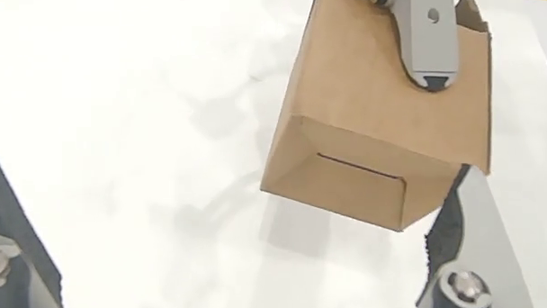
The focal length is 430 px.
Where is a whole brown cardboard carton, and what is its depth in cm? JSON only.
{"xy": [369, 146], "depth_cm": 16.9}
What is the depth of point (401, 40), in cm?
18.1
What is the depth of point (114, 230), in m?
0.305
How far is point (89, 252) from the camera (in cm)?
29.4
